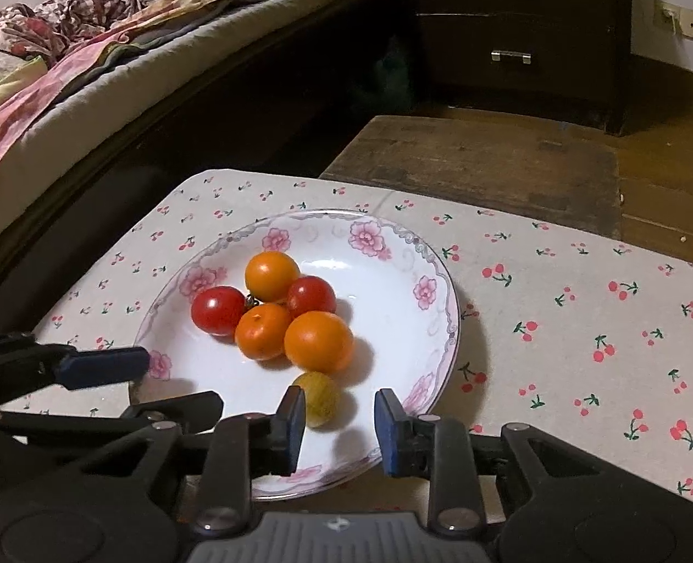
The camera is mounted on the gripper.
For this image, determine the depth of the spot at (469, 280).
It's about 0.243 m away.
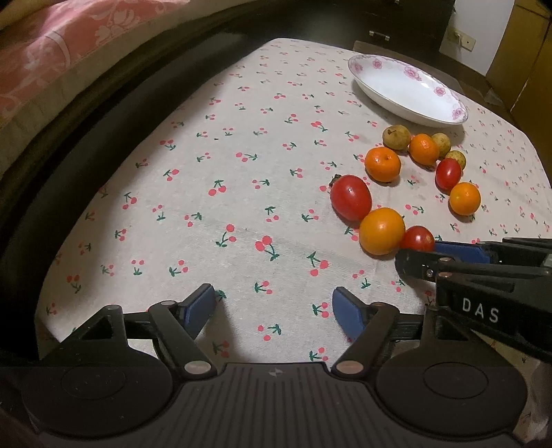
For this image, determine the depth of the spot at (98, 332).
It's about 0.075 m away.
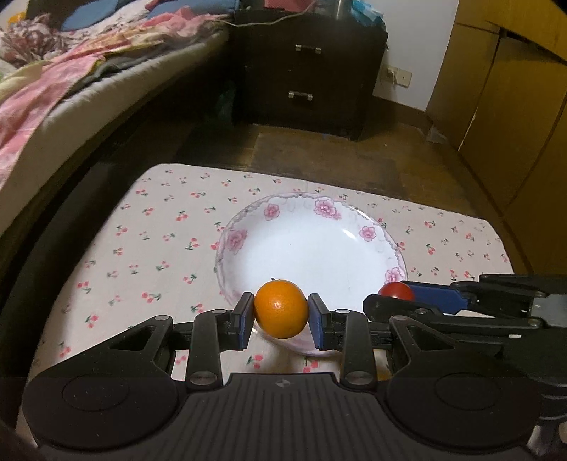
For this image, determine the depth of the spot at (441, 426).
It's about 0.038 m away.
